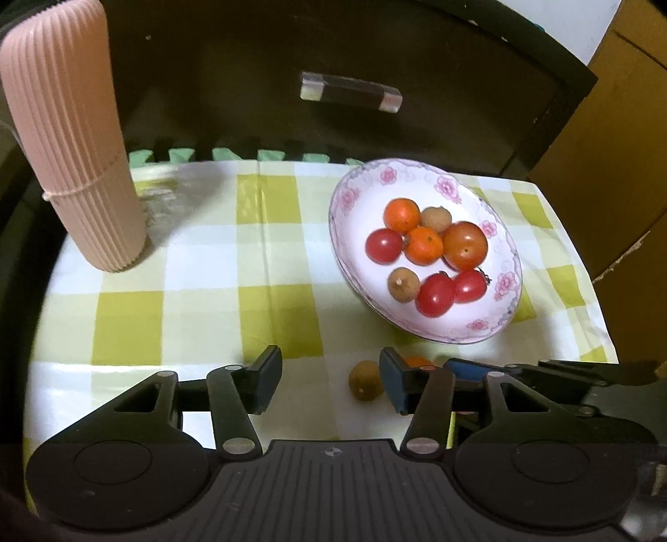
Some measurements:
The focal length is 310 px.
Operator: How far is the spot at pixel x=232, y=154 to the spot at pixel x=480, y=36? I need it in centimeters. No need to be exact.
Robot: I get 26 centimeters.
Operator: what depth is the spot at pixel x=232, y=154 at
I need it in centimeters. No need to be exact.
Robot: Looks like 27 centimeters.
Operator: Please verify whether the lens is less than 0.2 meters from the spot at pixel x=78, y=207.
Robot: Yes.
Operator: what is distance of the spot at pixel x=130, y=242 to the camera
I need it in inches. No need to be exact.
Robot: Approximately 7 inches.
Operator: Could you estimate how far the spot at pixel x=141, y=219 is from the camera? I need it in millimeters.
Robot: Somewhere near 193 millimeters.
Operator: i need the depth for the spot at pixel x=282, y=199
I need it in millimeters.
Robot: It's roughly 262 millimeters from the lens.
